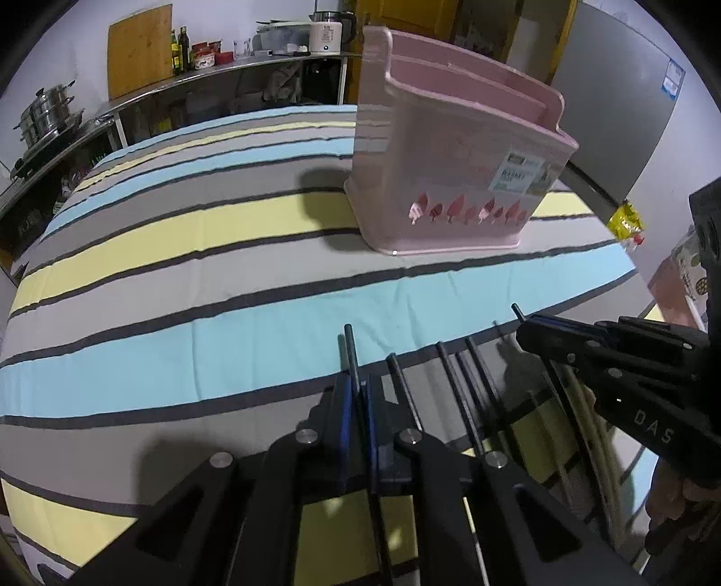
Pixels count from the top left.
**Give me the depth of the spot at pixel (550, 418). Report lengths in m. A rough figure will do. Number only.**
0.13

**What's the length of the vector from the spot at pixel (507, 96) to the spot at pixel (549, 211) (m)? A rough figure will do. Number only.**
0.18

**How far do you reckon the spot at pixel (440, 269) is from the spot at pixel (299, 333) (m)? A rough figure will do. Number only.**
0.10

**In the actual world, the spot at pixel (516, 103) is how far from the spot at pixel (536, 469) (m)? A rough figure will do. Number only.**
0.24

